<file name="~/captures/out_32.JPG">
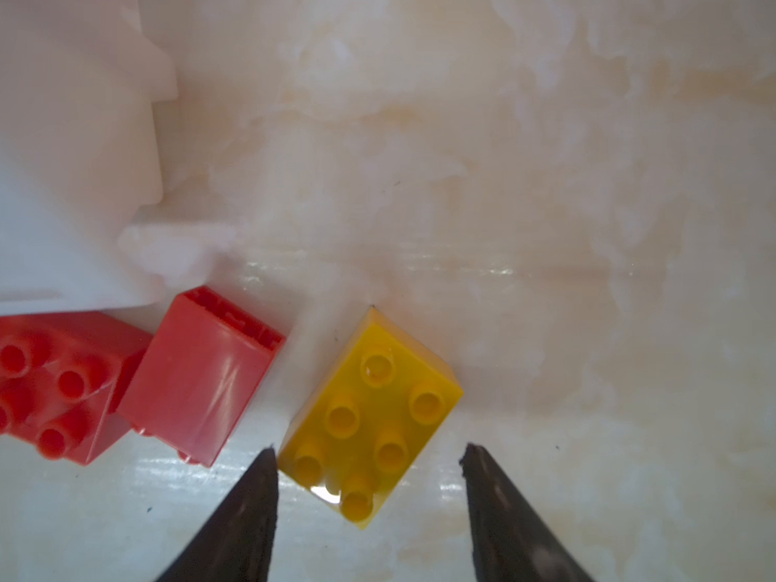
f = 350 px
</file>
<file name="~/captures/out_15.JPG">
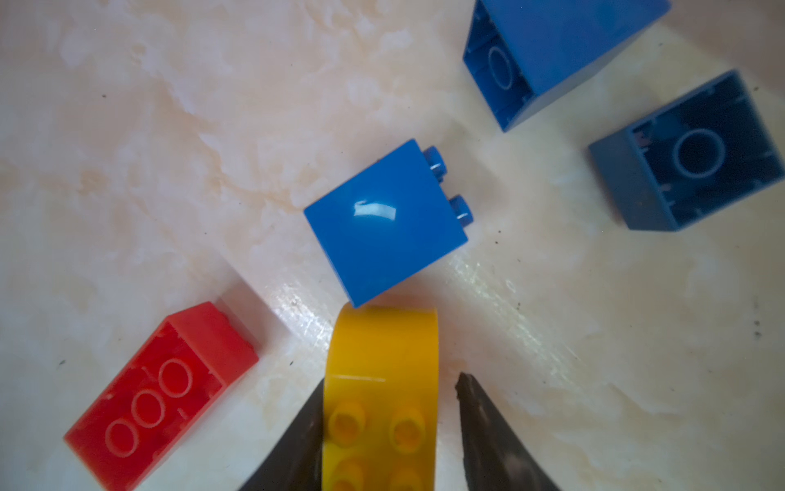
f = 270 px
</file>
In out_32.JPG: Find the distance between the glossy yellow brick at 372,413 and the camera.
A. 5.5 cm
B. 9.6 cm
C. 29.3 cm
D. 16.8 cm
B
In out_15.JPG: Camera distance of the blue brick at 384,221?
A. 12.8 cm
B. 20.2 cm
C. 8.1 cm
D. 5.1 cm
C
